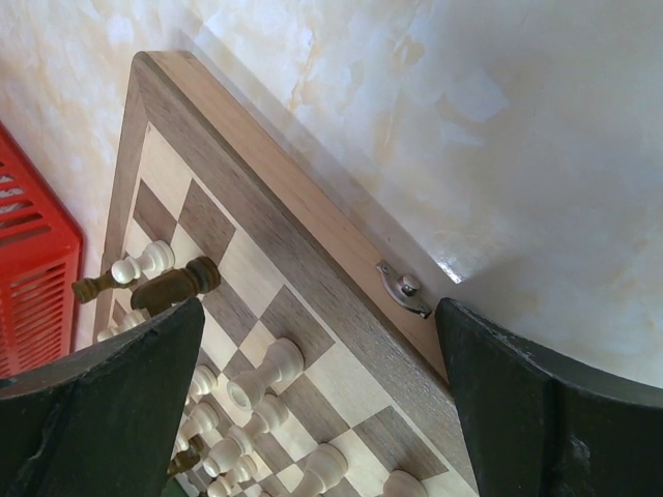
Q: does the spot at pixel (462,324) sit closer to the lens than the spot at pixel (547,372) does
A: no
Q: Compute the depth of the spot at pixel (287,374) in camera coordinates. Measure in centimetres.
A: The spot at pixel (287,374) sits 17.1 cm from the camera.
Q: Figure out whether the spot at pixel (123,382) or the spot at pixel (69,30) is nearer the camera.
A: Comparing the spot at pixel (69,30) and the spot at pixel (123,382), the smaller distance from the camera belongs to the spot at pixel (123,382).
